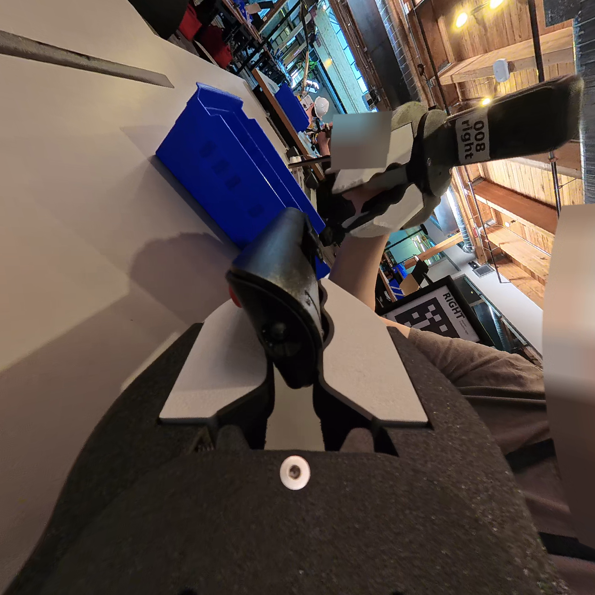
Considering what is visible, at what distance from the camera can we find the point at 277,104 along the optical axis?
1561 millimetres

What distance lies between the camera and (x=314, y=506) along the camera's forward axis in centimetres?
4.5

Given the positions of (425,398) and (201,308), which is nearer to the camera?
(425,398)

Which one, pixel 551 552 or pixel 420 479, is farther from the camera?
pixel 551 552

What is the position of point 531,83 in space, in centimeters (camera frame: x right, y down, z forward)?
(305.4, -279.1, 325.2)

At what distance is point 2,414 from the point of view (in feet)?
0.39

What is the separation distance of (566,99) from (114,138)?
39.8 cm

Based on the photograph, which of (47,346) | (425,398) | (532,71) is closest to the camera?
(425,398)

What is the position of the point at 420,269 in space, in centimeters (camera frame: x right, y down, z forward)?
(153.4, -35.5, 312.5)

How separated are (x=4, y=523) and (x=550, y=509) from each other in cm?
46.2

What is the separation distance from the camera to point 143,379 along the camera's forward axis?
72 millimetres

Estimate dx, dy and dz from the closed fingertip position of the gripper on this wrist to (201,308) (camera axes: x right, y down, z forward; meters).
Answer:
(-0.100, 0.019, 0.120)

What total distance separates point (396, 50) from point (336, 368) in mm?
6494

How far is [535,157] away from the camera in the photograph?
3.35m

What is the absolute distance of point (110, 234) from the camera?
21.4 cm

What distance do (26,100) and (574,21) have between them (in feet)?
9.87

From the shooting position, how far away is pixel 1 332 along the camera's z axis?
13.2cm

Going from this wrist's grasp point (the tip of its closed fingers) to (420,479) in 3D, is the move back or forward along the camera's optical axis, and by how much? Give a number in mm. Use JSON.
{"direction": "back", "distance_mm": 95}

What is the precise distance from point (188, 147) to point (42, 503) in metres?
0.34

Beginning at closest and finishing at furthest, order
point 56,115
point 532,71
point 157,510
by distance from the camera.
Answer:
point 157,510 < point 56,115 < point 532,71

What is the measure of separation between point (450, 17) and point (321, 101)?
116.46 inches

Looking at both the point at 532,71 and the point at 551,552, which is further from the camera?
the point at 532,71

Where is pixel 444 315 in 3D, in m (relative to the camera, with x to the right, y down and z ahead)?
(0.485, 0.059, 0.823)

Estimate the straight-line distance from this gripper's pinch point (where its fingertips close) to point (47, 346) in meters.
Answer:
0.15

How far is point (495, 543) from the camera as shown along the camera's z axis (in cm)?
4.1

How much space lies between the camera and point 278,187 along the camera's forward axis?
515 millimetres

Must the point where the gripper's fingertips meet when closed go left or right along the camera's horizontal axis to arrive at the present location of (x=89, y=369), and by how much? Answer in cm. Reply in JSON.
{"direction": "left", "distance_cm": 13.0}
